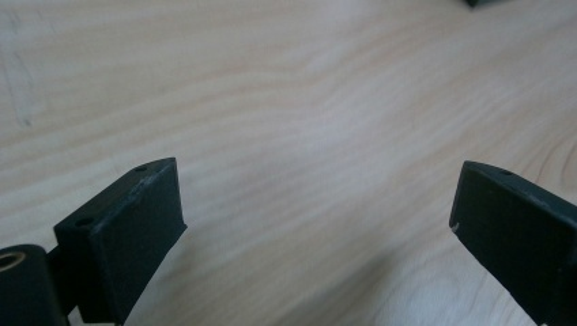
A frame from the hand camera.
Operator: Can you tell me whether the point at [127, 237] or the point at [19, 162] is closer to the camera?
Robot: point at [127, 237]
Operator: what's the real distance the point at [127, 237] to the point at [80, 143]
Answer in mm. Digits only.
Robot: 78
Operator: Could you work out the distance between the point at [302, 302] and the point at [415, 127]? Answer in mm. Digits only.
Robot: 102
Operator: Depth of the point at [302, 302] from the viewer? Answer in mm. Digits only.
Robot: 103
